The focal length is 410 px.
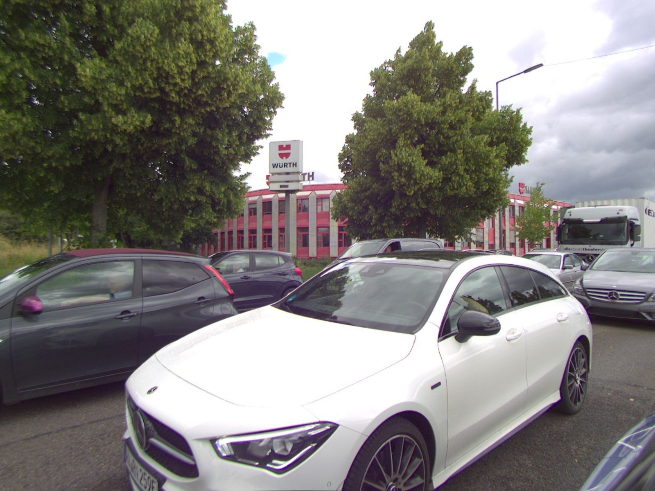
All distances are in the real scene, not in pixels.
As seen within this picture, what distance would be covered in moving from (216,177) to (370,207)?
8919mm

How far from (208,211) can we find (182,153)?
1.86 m

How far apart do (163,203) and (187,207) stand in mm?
822

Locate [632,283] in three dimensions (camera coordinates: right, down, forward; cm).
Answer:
(589, 71, 824)

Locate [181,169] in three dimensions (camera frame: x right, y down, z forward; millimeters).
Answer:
(-4148, -2083, 11278)

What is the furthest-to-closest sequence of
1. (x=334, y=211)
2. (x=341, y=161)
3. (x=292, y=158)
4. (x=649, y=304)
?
(x=292, y=158) > (x=341, y=161) > (x=334, y=211) > (x=649, y=304)

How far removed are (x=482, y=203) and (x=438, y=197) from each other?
5.42 metres

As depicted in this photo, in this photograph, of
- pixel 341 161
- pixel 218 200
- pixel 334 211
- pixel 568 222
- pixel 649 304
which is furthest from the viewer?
pixel 341 161

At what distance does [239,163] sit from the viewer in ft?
40.5

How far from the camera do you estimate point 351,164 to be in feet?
75.0

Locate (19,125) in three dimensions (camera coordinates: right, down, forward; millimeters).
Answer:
(-6678, -2508, 8410)

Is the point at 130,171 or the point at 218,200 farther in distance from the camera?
the point at 218,200

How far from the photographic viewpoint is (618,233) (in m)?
16.7

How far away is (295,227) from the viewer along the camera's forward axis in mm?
40905

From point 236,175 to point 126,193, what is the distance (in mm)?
3396

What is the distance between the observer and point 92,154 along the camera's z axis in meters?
10.6

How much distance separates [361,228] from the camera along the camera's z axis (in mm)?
20514

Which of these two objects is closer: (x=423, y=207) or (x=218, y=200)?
(x=218, y=200)

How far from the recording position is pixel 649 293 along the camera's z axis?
793 centimetres

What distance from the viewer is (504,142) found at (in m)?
18.1

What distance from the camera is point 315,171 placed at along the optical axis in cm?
4227

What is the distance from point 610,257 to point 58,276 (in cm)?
1146

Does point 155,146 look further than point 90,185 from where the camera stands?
No
